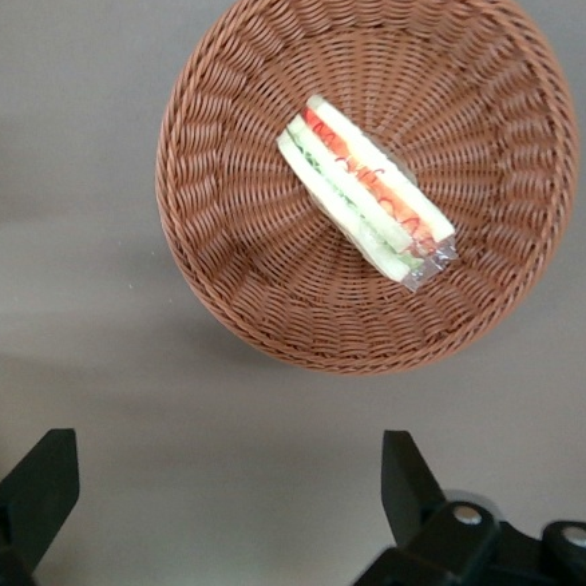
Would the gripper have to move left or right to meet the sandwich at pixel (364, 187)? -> I'm going with right.
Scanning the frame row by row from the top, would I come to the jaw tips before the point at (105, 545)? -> Yes.
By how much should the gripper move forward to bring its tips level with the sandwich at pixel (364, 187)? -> About 17.7 centimeters.
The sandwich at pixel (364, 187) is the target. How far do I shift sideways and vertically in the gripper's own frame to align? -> Go 7.1 centimeters right and 7.7 centimeters up.
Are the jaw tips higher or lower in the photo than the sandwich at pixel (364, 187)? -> In the photo, the jaw tips appear lower than the sandwich at pixel (364, 187).
